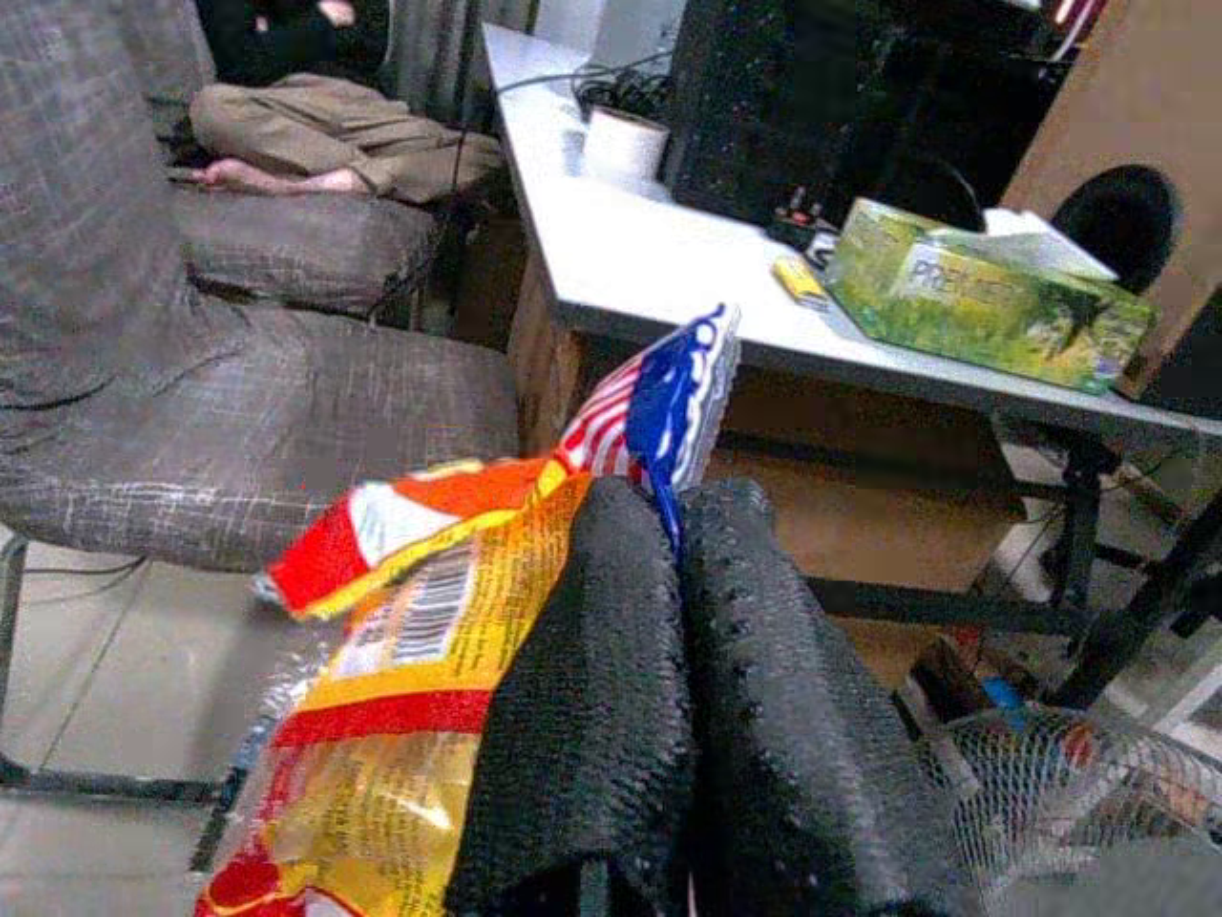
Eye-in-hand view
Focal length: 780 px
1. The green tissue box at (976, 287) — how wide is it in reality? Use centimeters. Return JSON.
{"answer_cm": 8.4}
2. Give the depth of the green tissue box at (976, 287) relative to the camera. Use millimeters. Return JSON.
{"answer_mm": 499}
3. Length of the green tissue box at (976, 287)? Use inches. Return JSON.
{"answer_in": 8.4}
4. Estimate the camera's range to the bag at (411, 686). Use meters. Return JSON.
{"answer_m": 0.123}
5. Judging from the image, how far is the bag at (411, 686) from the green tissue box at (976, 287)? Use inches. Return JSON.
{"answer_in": 18.9}
